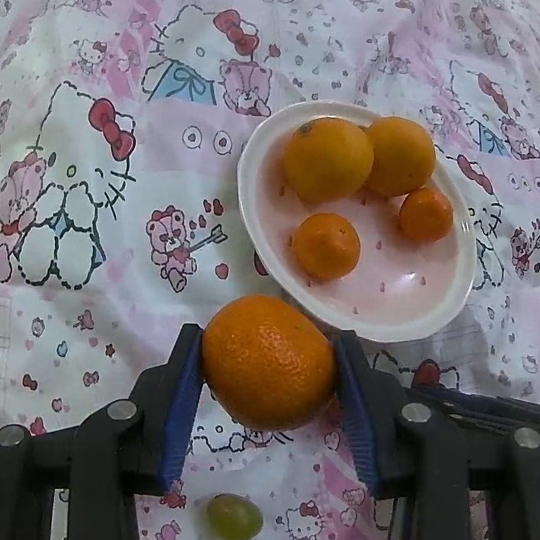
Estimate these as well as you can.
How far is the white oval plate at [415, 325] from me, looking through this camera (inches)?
9.4 in or so.
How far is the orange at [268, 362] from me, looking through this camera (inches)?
3.9 in or so.
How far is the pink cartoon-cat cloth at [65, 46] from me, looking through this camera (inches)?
9.2 in or so.
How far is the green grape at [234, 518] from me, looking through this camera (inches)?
6.6 in or so.
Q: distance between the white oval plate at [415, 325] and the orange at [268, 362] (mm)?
That's roughly 172 mm.
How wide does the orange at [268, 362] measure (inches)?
1.6 in, roughly.
